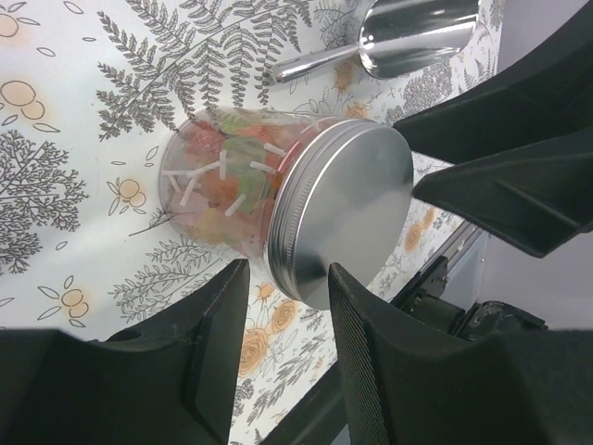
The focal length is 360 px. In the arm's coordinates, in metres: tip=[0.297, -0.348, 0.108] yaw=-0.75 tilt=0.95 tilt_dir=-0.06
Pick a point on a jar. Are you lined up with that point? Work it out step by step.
Jar: at (303, 192)
Spot straight below the gripper: (285, 269)
Gap right in the image ~ -0.001 m
Gap up in the image ~ 0.035 m
Image right, in the arm's axes = (cos(yaw), sin(yaw)) = (cos(-0.75), sin(-0.75)) = (0.732, -0.682)
Image up, in the arm's axes = (-sin(yaw), cos(yaw)) = (0.682, 0.732)
Move = gap right * image right + gap up * image up = -0.001 * (0.732, -0.682) + 0.035 * (0.682, 0.732) = (0.023, 0.026) m
Goal = tip + move = (0.297, -0.348) + (0.023, 0.026) = (0.320, -0.322) m
Length of the move = sqrt(0.023**2 + 0.026**2) = 0.035 m
Lined up (within 0.02 m)? 0.035 >= 0.02, so no
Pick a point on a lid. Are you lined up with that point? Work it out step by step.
Lid: at (345, 195)
Spot straight below the gripper: (285, 269)
Gap right in the image ~ 0.019 m
Gap up in the image ~ 0.031 m
Image right, in the arm's axes = (cos(yaw), sin(yaw)) = (cos(-0.75), sin(-0.75)) = (0.732, -0.682)
Image up, in the arm's axes = (-sin(yaw), cos(yaw)) = (0.682, 0.732)
Move = gap right * image right + gap up * image up = 0.019 * (0.732, -0.682) + 0.031 * (0.682, 0.732) = (0.035, 0.010) m
Goal = tip + move = (0.297, -0.348) + (0.035, 0.010) = (0.332, -0.338) m
Length of the move = sqrt(0.035**2 + 0.010**2) = 0.036 m
Lined up (within 0.02 m)? 0.036 >= 0.02, so no
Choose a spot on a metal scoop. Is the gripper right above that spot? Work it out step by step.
Metal scoop: at (406, 36)
Spot straight below the gripper: (285, 269)
Gap right in the image ~ 0.173 m
Gap up in the image ~ 0.111 m
Image right, in the arm's axes = (cos(yaw), sin(yaw)) = (cos(-0.75), sin(-0.75)) = (0.732, -0.682)
Image up, in the arm's axes = (-sin(yaw), cos(yaw)) = (0.682, 0.732)
Move = gap right * image right + gap up * image up = 0.173 * (0.732, -0.682) + 0.111 * (0.682, 0.732) = (0.202, -0.037) m
Goal = tip + move = (0.297, -0.348) + (0.202, -0.037) = (0.499, -0.385) m
Length of the move = sqrt(0.202**2 + (-0.037)**2) = 0.205 m
Lined up (within 0.02 m)? 0.205 >= 0.02, so no
